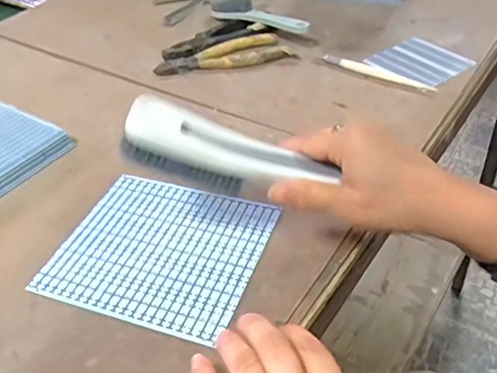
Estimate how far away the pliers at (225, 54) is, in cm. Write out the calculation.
Opposite edges: (152, 70), (287, 46)
Physical span across the view ≈ 16.4 cm
Span in the image = √((287 − 152)² + (70 − 46)²) = 137 px
Focal length ≈ 530 px
Distance from the camera = focal length × physical span ÷ span in the image = 530 × 16.4 ÷ 137 = 63.4 cm
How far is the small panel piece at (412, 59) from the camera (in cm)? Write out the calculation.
Opposite edges: (363, 61), (475, 64)
Physical span across the view ≈ 12.9 cm
Span in the image = √((475 − 363)² + (64 − 61)²) = 112 px
Distance from the camera = focal length × physical span ÷ span in the image = 530 × 12.9 ÷ 112 = 61.0 cm
